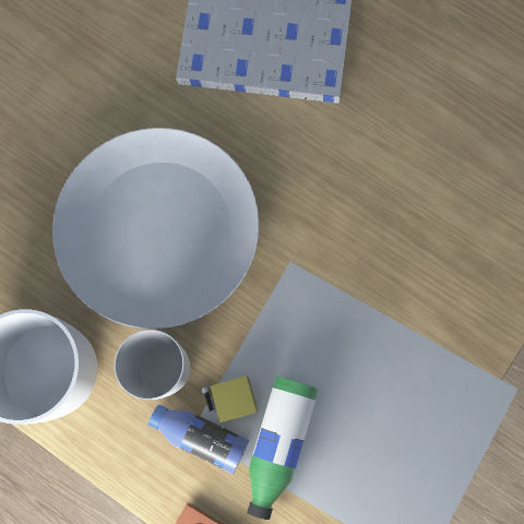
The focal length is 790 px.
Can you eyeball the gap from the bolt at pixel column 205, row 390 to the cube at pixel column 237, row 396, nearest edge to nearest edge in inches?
0.2 inches

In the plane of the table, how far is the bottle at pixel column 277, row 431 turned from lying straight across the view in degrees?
73°

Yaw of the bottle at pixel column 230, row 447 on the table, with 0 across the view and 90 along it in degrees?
26°

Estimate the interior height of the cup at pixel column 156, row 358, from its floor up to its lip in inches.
4.2 inches

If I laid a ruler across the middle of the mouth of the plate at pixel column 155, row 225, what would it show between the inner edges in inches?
10.6 inches

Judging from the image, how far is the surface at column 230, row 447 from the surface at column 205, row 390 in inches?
3.4 inches

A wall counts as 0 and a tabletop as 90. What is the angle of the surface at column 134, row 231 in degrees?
90°

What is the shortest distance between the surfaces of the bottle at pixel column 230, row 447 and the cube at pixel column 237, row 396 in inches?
0.2 inches

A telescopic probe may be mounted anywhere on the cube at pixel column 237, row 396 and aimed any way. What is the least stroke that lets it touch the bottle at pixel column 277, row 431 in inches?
0.4 inches

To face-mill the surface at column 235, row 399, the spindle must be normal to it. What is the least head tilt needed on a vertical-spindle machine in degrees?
0°

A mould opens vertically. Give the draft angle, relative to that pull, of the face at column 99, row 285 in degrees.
63°

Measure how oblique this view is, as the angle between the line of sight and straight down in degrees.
11°

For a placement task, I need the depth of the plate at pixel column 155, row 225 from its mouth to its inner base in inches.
1.2 inches

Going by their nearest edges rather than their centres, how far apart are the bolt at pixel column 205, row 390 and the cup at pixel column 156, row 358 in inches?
0.8 inches

